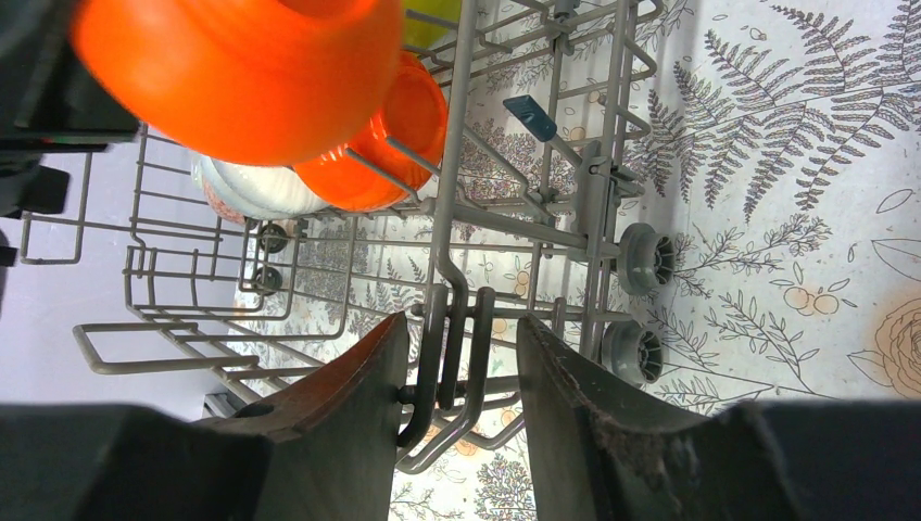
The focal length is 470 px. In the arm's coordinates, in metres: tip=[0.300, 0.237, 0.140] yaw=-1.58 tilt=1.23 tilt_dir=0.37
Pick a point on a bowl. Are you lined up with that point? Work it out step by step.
Bowl: at (257, 76)
Where the gripper would land if lowered straight down: (626, 333)
Gap right in the image ≈ -0.022 m
Gap up in the image ≈ 0.070 m
Image right, in the arm's axes = (cos(yaw), sin(yaw)) = (cos(-1.58), sin(-1.58)) = (-0.009, -1.000)
Image up, in the arm's axes = (-sin(yaw), cos(yaw)) = (1.000, -0.009)
Move = gap right × image right + gap up × image up = -0.022 × (-0.009, -1.000) + 0.070 × (1.000, -0.009) = (0.070, 0.021) m
Goal = tip + move = (0.300, 0.237) + (0.070, 0.021) = (0.370, 0.258) m
Distance to move = √(0.070² + 0.021²) = 0.073 m
Lined up (within 0.02 m)? 0.073 ≥ 0.02, so no
